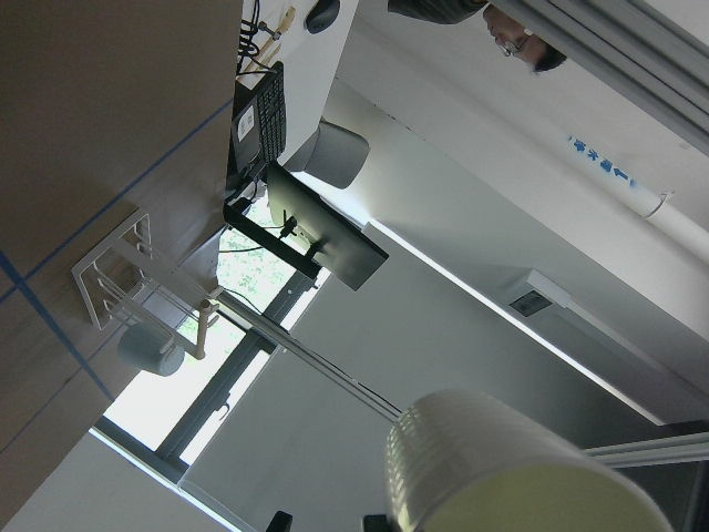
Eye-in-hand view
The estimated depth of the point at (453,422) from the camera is 0.2 m.
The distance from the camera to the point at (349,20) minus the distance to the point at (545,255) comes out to -1.1 m.
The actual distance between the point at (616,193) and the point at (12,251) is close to 2.5 m.
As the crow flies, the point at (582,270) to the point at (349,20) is 1.7 m.
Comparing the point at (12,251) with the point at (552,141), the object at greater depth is the point at (552,141).
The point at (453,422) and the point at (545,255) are 2.5 m apart.
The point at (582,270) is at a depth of 2.5 m.
